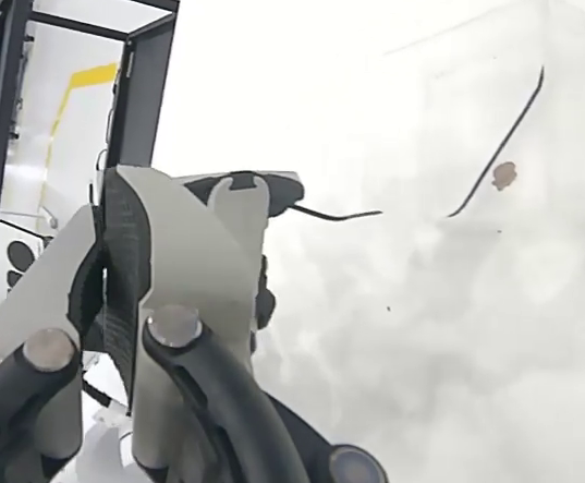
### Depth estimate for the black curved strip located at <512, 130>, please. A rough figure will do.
29cm or so.

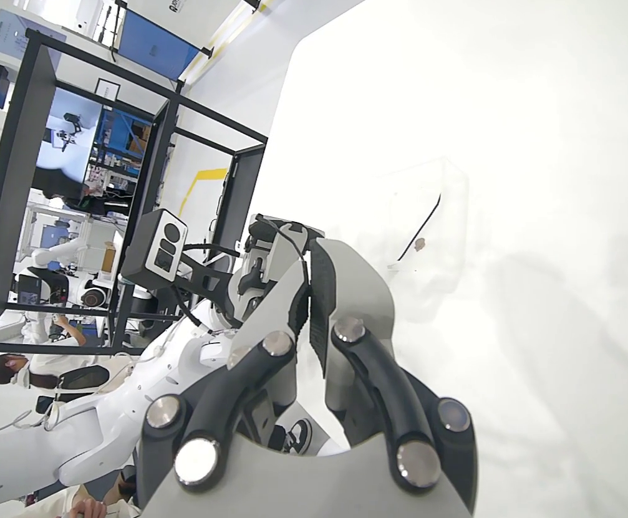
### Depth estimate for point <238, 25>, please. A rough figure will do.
295cm or so.

